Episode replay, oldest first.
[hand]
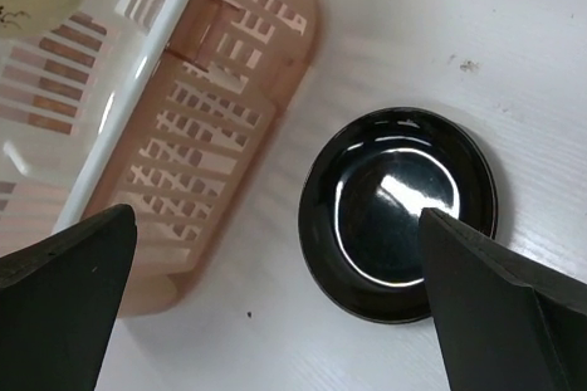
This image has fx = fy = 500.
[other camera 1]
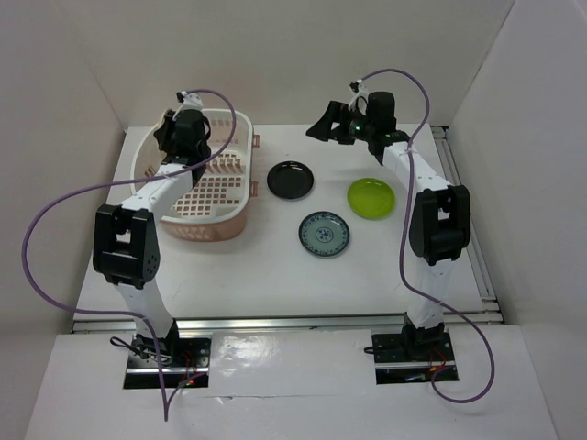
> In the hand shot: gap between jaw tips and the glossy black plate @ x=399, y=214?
8.5 inches
